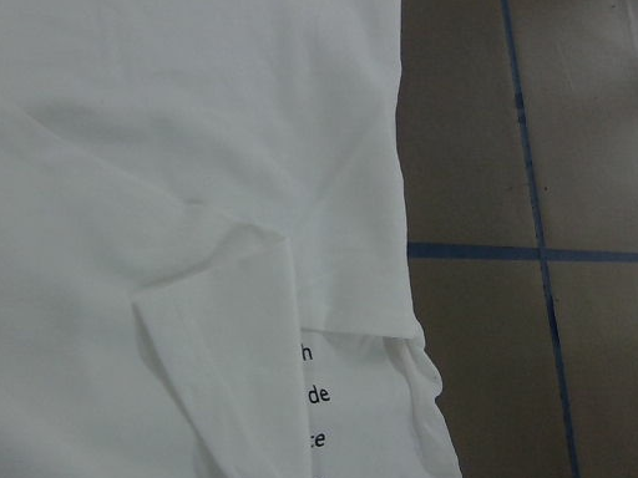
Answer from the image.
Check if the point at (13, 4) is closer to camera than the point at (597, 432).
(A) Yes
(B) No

A

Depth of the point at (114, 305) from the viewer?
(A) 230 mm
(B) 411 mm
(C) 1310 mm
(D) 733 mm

A

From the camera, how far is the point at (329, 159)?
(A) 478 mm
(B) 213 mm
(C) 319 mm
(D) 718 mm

C

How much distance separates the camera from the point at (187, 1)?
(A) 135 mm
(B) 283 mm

B

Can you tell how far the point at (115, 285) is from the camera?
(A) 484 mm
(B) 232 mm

B

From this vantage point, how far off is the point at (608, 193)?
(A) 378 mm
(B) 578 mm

B

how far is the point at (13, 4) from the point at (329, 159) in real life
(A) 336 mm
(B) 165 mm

B

